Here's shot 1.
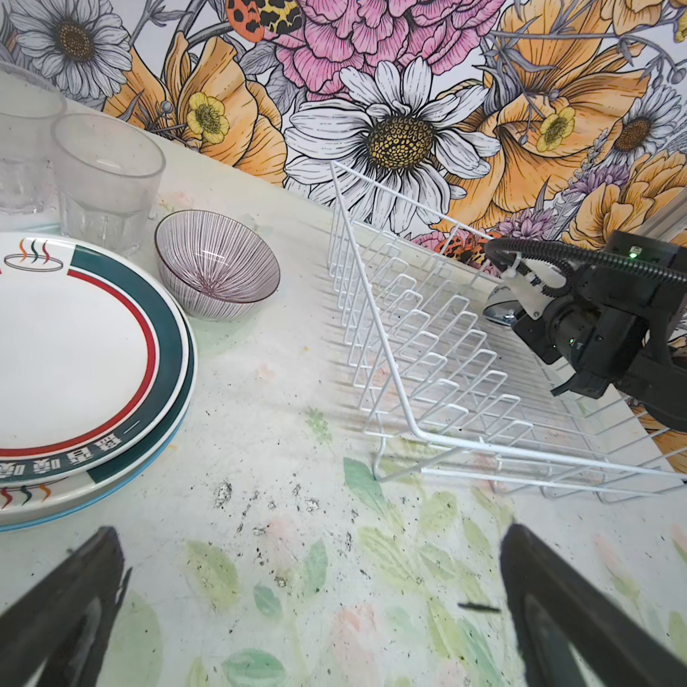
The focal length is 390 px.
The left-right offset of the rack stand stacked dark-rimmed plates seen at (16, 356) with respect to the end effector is 18 cm left.
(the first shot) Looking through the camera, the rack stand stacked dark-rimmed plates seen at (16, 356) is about 24 cm away.
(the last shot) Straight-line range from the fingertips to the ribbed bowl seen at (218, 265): 33 cm.
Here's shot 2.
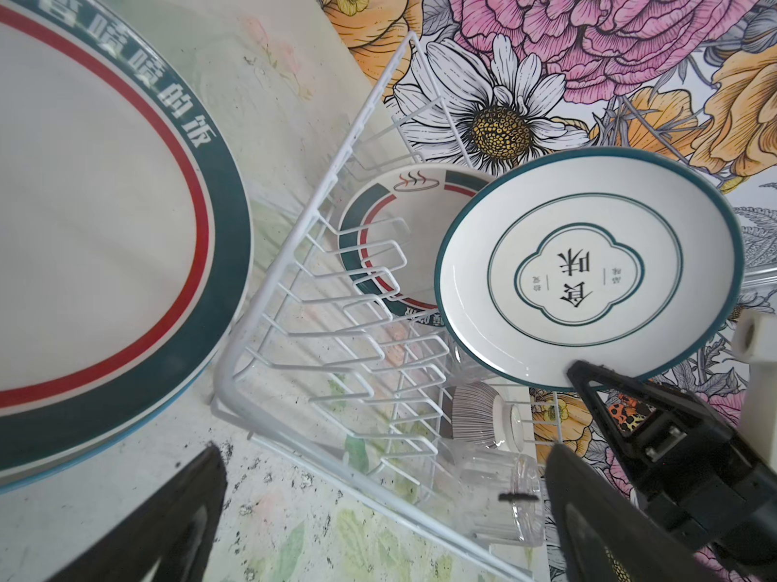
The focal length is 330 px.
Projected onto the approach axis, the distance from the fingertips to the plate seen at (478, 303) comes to 16 cm.
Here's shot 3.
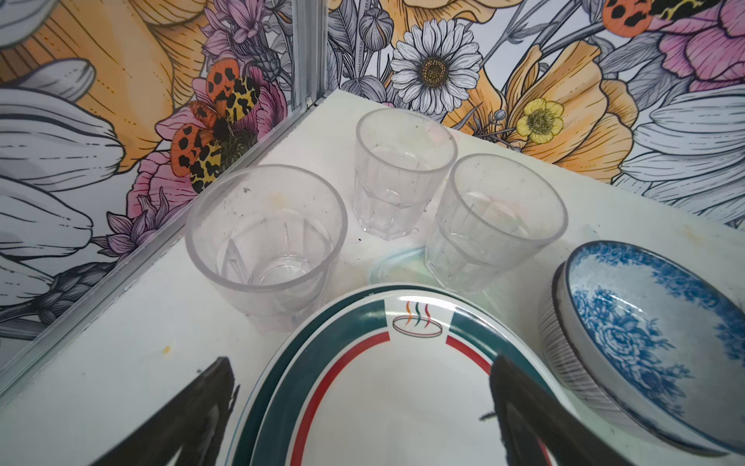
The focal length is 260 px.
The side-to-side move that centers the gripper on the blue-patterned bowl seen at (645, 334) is 21 cm right.
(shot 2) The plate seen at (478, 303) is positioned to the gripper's right.
